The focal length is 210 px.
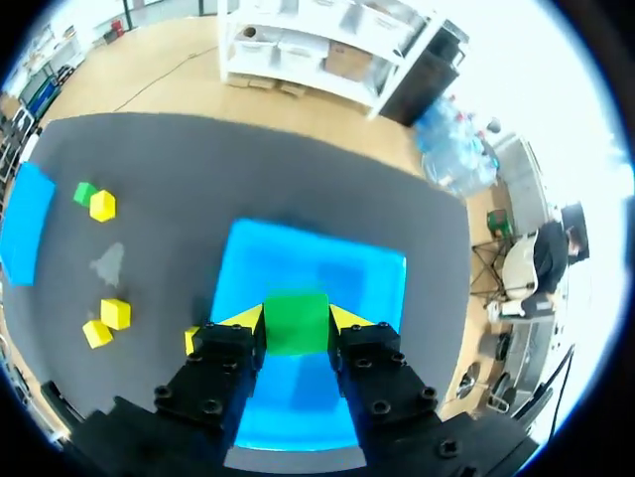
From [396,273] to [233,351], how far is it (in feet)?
0.561

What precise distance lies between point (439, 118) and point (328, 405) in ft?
5.298

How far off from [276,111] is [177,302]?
127.8cm

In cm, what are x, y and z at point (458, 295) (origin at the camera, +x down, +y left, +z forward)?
(11.3, -27.1, 28.4)

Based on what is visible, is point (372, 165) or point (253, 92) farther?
point (253, 92)

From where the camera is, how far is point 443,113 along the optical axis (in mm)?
1036

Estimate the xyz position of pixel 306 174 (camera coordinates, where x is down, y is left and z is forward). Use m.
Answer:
(-0.077, -0.002, 0.276)

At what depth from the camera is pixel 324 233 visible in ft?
0.857

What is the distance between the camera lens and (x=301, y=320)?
108mm

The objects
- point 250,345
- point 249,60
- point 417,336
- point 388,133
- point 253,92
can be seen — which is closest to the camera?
point 250,345

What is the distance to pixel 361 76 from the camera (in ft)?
3.654

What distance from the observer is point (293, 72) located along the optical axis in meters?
1.060

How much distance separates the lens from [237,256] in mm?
166

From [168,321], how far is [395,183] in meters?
0.374

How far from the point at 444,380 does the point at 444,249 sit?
24.5 cm

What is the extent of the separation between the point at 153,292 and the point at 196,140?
0.709 ft

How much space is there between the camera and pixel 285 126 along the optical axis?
1.152m

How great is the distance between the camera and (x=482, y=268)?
120.7 cm

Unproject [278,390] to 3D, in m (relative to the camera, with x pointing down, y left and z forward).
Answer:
(0.188, 0.032, 0.196)

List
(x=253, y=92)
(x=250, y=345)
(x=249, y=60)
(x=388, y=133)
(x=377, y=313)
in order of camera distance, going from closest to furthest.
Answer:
(x=250, y=345)
(x=377, y=313)
(x=249, y=60)
(x=253, y=92)
(x=388, y=133)

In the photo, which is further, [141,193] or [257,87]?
[257,87]

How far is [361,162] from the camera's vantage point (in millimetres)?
300

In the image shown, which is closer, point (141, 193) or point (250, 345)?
point (250, 345)
